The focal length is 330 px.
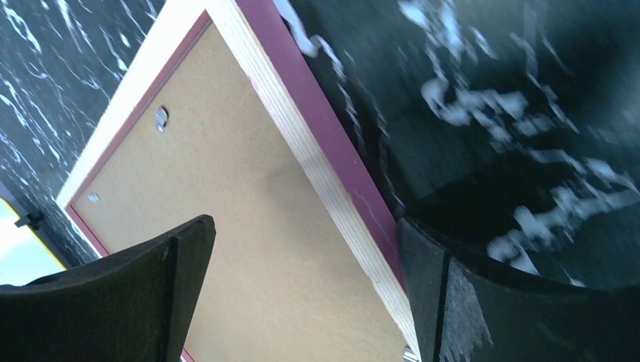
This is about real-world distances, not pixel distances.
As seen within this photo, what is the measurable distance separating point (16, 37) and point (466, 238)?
387mm

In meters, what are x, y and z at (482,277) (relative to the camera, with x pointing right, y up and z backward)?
(0.038, -0.022, -0.076)

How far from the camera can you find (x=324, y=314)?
21.2 centimetres

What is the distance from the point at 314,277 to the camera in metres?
0.199

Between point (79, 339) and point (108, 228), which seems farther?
point (108, 228)

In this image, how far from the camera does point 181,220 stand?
26.5 cm

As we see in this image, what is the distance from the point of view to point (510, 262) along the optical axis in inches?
5.15

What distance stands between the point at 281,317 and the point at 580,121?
22.2cm

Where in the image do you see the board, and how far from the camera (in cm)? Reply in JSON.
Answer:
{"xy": [249, 226], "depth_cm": 21.3}

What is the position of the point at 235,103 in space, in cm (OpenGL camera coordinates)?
(-4.3, 4.1, -16.5)

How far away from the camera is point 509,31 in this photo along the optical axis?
9.5 centimetres

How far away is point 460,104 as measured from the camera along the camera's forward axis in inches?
4.43

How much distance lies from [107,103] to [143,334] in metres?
0.226

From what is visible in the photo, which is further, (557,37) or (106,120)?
(106,120)

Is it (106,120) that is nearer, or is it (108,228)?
(106,120)

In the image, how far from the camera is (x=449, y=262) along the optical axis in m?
0.091

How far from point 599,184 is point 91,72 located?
30.6cm

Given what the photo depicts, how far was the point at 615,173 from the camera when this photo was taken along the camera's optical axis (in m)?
0.098
